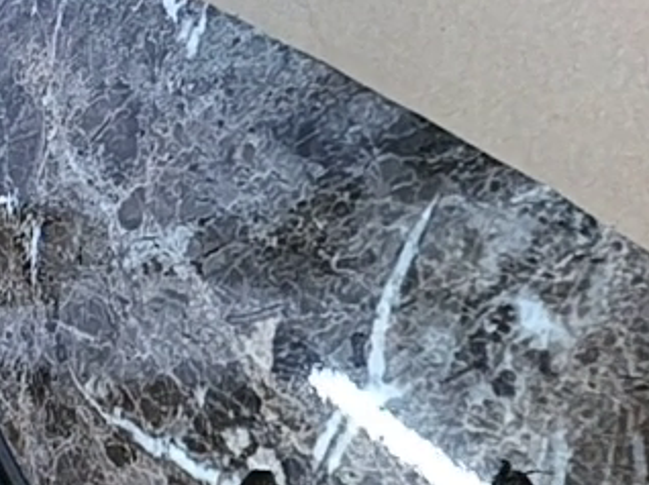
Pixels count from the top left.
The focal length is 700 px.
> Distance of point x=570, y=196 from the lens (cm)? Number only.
10.1
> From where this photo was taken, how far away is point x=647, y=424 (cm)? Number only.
12.1
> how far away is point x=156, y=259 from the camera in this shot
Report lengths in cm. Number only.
23.0
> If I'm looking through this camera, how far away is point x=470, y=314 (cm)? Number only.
15.1
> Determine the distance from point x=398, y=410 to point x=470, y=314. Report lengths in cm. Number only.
2.9
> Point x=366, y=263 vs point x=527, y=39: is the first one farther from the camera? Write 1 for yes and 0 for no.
1
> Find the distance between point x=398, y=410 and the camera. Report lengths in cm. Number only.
15.9
